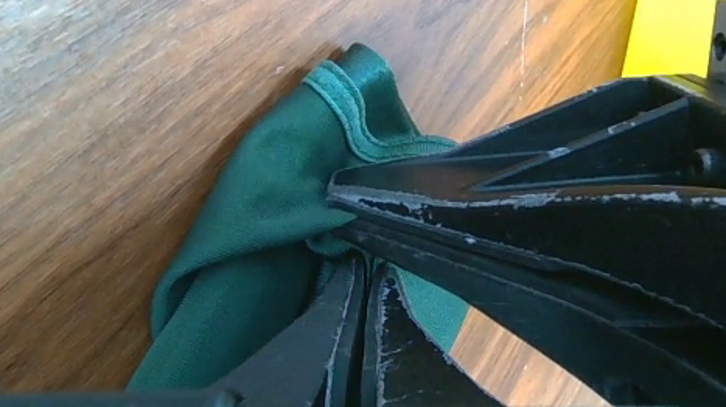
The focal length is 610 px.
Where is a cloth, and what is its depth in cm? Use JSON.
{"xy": [238, 283], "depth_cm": 13.6}
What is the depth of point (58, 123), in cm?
11.3
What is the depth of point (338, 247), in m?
0.144
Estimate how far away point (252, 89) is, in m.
0.145
